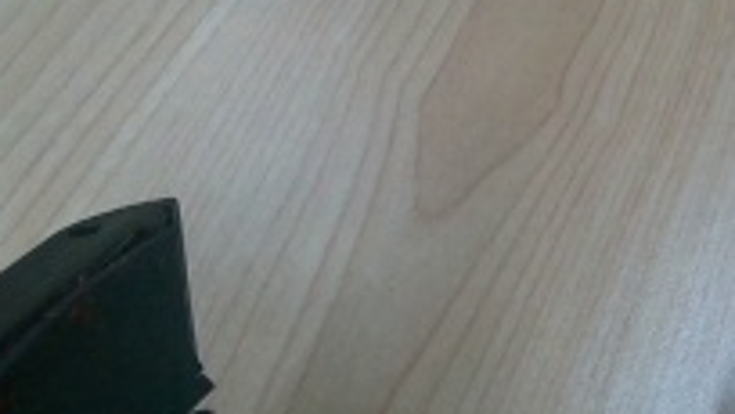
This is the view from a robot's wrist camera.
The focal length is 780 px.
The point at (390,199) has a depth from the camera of 13.1 cm.
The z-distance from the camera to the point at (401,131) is 13.8 cm.
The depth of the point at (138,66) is 14.8 cm.
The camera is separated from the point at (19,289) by 7.4 cm.
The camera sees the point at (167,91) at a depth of 14.5 cm.
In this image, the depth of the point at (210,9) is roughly 15.4 cm.
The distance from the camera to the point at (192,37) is 15.1 cm.
